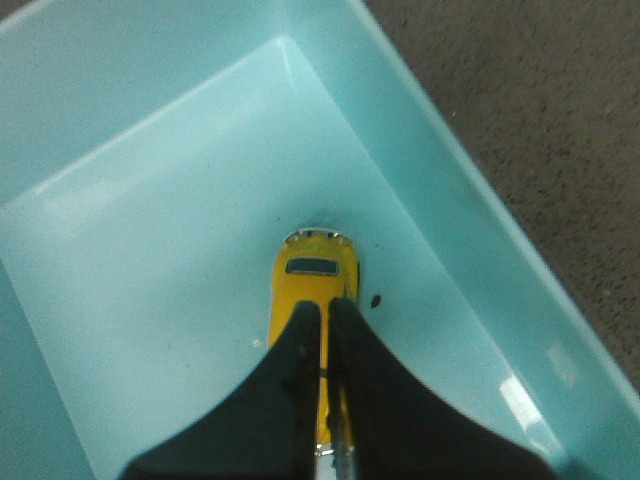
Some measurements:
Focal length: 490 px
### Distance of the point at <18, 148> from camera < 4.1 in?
No

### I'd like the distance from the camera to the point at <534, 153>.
Its depth is about 287 mm.

